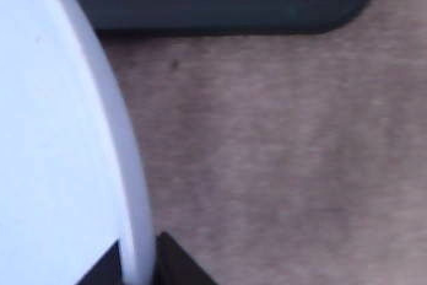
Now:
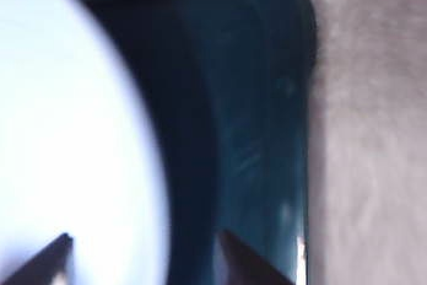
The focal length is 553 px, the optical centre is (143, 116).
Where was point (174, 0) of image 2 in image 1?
out of view
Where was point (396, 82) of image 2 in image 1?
out of view
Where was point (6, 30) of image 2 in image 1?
out of view
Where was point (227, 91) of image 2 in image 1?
out of view
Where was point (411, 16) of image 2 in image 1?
out of view
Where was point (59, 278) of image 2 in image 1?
on the gripper
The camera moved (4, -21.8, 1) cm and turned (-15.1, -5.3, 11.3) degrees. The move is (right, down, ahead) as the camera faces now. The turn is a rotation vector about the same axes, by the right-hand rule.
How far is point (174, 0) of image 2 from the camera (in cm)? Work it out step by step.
Same point in image 1: out of view, so can't triangulate
Estimated depth ≈ 18.9 cm
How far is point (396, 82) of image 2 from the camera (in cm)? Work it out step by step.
Same point in image 1: out of view, so can't triangulate
Estimated depth ≈ 15.7 cm
